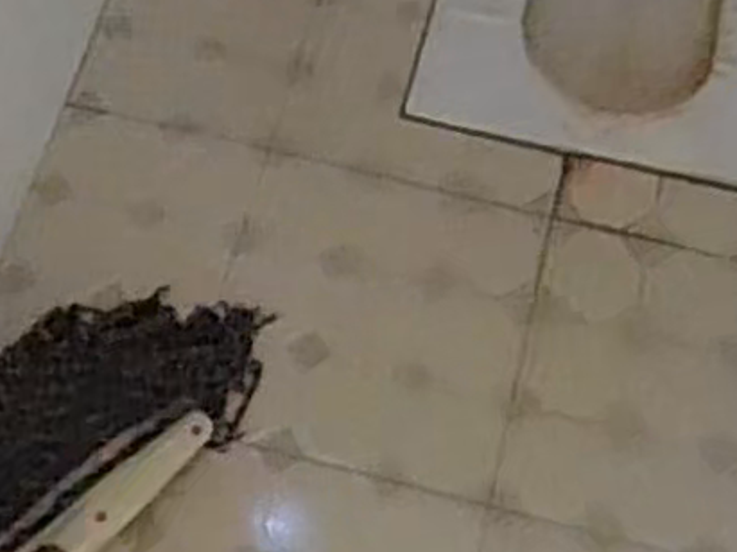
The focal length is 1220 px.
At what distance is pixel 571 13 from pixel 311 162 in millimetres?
383

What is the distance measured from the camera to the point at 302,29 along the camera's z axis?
133.7cm

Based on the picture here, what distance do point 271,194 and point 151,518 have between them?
0.340 meters

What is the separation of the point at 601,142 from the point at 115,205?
50.4 cm

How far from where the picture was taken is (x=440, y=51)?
1314 mm

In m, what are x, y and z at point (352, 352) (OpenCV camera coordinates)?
(-0.015, 0.073, 1.183)

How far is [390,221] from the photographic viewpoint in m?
1.215

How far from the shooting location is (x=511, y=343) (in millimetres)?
1174

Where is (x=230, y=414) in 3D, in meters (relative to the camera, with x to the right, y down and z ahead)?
(-0.128, 0.128, 1.151)

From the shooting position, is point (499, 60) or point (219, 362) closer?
point (219, 362)

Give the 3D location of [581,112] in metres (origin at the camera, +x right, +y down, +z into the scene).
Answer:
(0.227, -0.175, 1.287)

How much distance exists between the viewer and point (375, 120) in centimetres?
126.8

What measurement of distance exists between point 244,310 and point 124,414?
156 mm

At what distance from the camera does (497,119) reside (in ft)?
4.140

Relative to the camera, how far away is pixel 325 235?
3.996 feet

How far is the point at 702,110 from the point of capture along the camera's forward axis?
1.282 metres

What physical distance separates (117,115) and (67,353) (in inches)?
10.20

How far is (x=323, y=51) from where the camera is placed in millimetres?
1322

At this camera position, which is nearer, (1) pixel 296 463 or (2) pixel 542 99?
(1) pixel 296 463

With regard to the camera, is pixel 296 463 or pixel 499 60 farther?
pixel 499 60

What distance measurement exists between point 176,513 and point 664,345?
0.490 m
